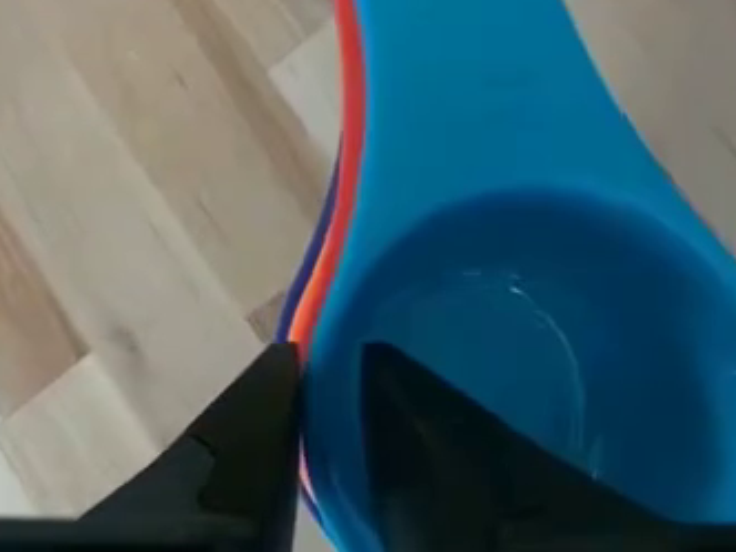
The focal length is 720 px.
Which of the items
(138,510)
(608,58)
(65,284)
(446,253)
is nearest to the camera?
(138,510)

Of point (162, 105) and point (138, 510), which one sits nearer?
point (138, 510)

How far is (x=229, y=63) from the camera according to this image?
0.641 ft

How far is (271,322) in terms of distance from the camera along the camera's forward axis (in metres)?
0.196

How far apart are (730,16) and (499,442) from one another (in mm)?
147

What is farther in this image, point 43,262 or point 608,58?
point 43,262

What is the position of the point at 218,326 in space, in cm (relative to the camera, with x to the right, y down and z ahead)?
(-4.2, 1.4, 19.8)

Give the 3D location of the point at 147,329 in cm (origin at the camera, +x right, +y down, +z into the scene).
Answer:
(-6.4, 1.5, 20.1)

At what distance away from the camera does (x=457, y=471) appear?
71 mm

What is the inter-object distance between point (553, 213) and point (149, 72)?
0.133 meters

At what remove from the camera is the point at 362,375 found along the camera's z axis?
0.107 meters

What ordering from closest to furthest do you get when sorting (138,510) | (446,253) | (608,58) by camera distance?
(138,510), (446,253), (608,58)

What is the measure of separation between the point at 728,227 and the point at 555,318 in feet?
0.243

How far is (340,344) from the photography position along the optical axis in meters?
0.102

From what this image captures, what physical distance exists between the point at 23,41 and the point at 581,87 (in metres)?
0.168

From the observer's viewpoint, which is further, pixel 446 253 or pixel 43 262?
pixel 43 262

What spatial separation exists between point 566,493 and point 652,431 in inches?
2.55

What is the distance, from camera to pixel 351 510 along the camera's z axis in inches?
3.98

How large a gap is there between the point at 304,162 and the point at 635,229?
100 millimetres

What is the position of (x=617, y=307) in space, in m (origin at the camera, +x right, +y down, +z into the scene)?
(0.040, 0.005, 0.125)

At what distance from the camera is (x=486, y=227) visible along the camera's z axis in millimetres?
116

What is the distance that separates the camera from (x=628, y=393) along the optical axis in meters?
0.127

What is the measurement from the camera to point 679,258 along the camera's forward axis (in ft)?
0.377
